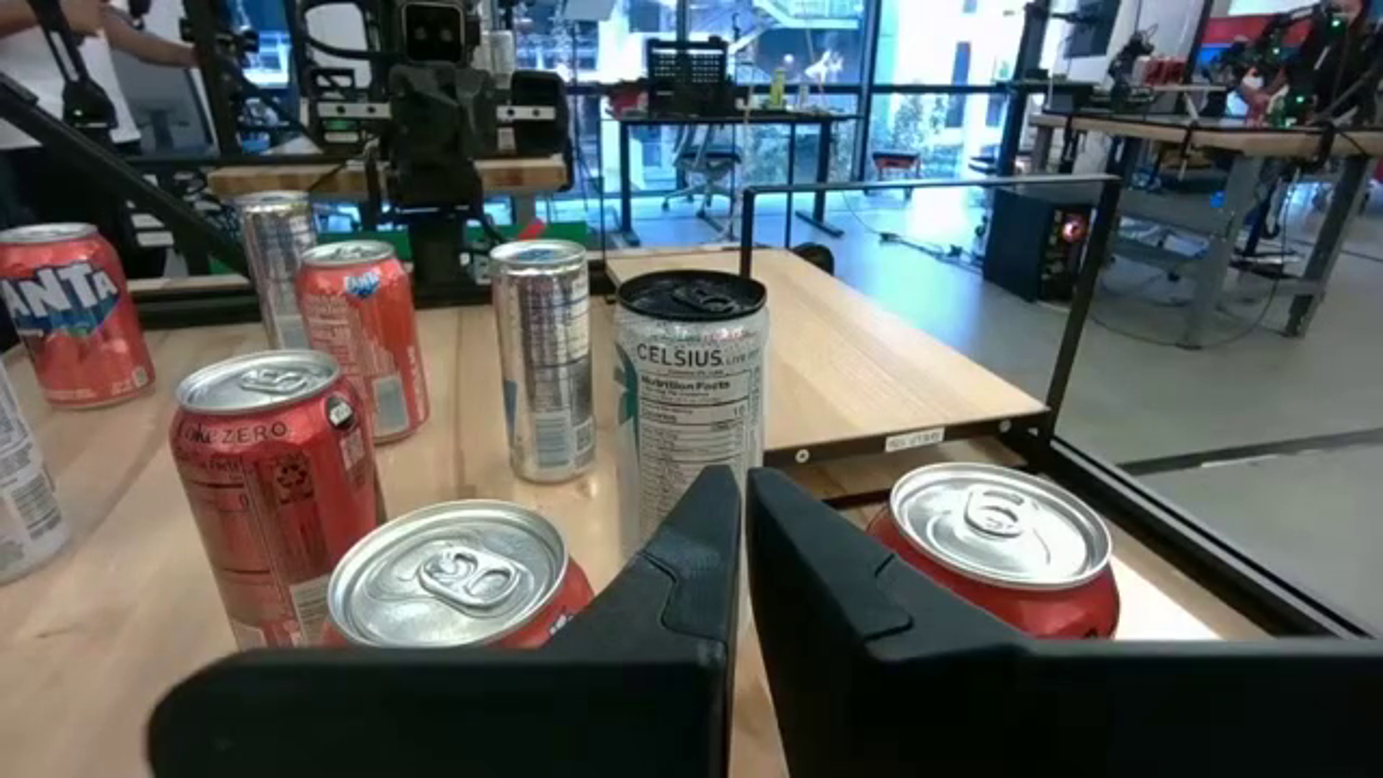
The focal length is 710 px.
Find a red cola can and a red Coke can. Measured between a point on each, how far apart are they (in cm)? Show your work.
Red cola can: pixel (65, 290), depth ≈ 47.6 cm
Red Coke can: pixel (353, 277), depth ≈ 41.3 cm
Offset in the image plane ≈ 22.8 cm
Depth offset = 47.6 − 41.3 = 6.3 cm
Distance = √(offset in the image plane² + depth offset²) = √(22.8² + 6.3²) = 23.7 cm
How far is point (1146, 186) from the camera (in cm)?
315.3
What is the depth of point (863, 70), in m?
4.107
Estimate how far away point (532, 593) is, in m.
0.181
